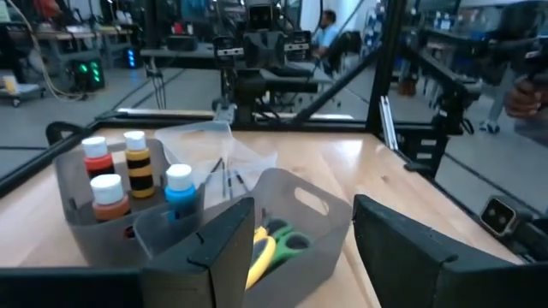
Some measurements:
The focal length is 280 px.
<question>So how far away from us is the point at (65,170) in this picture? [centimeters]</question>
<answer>37.5 centimeters</answer>
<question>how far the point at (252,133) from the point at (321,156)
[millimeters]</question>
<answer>211 millimeters</answer>
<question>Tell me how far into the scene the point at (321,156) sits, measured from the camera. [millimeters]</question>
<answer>621 millimeters</answer>
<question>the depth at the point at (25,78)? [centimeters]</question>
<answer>353.4 centimeters</answer>
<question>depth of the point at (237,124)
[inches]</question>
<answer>29.4 inches</answer>
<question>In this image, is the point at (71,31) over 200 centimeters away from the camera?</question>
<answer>yes</answer>
